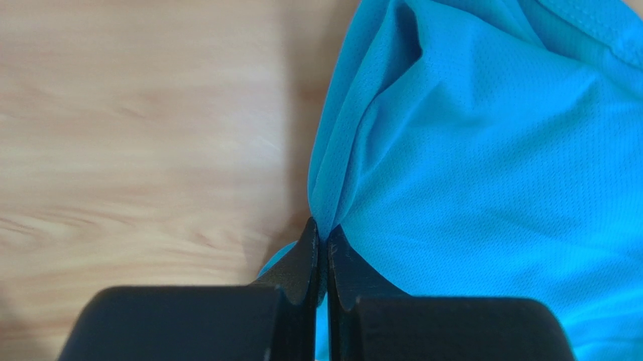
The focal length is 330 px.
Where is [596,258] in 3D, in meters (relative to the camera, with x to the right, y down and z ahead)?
(0.145, 0.040, 0.173)

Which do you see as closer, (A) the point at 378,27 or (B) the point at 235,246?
(A) the point at 378,27

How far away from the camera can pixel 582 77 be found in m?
0.130

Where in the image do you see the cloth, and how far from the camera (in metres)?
(483,150), 0.146 metres

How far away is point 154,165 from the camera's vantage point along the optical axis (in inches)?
5.99

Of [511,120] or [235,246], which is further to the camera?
[235,246]

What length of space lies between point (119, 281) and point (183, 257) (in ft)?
0.147

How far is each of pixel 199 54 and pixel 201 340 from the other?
0.125 metres

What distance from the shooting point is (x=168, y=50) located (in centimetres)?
12.8

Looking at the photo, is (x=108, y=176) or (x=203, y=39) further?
(x=108, y=176)

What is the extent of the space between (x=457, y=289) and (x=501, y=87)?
108 millimetres

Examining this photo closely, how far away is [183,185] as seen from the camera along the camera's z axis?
15.7cm

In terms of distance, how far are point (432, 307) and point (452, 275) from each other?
15.8 centimetres

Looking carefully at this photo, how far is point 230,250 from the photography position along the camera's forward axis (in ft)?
0.580

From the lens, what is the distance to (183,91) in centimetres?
13.6

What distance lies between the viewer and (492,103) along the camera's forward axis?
0.432 ft

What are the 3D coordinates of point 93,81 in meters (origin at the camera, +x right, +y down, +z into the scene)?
(-0.096, -0.042, 0.134)

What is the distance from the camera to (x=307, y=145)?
14.8 centimetres
